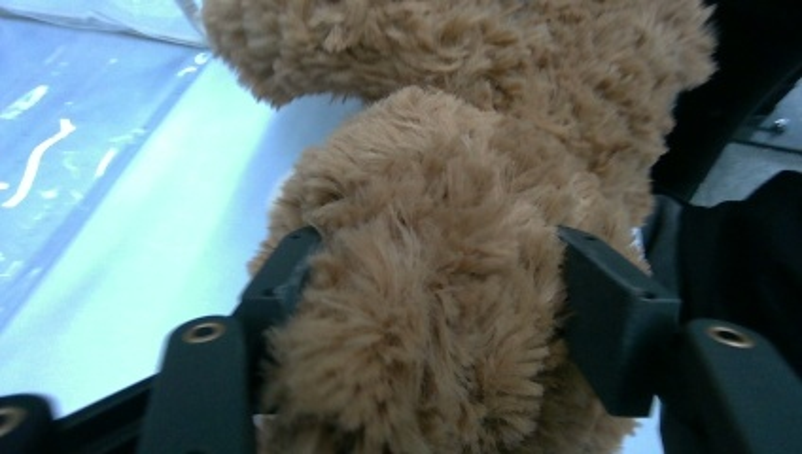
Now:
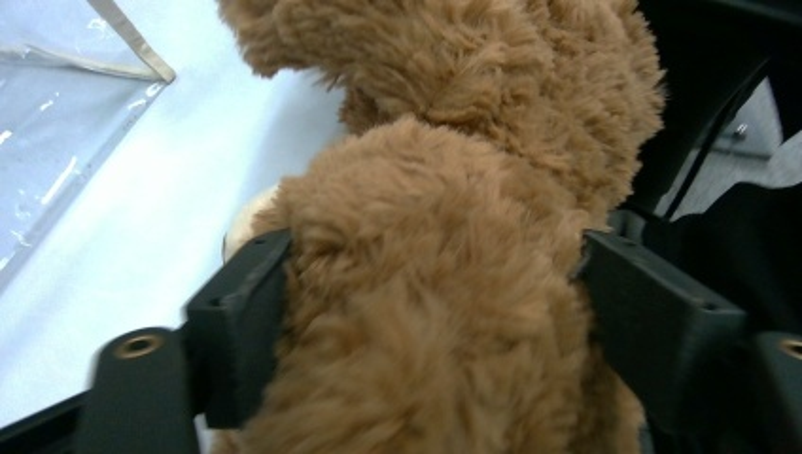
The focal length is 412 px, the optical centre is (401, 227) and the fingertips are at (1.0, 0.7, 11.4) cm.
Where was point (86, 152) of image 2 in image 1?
[141, 115]
